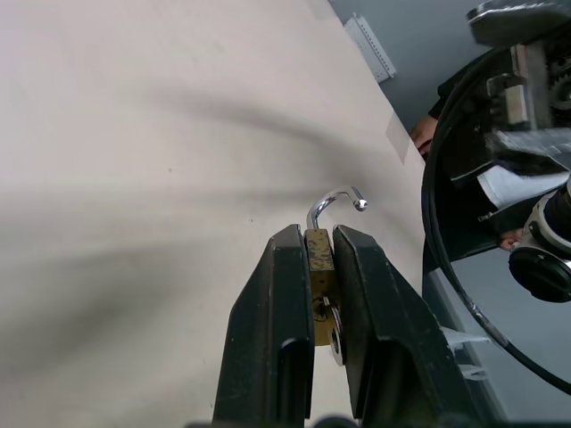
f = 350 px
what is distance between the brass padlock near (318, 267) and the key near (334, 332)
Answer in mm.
About 15mm apart.

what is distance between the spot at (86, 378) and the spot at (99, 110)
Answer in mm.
About 108mm apart.

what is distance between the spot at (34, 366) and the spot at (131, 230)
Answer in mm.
About 56mm apart.

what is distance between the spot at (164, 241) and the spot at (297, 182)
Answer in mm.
About 133mm apart.

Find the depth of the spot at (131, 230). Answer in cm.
Around 14.1cm.

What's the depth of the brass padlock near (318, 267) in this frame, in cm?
The brass padlock near (318, 267) sits about 8.6cm away.

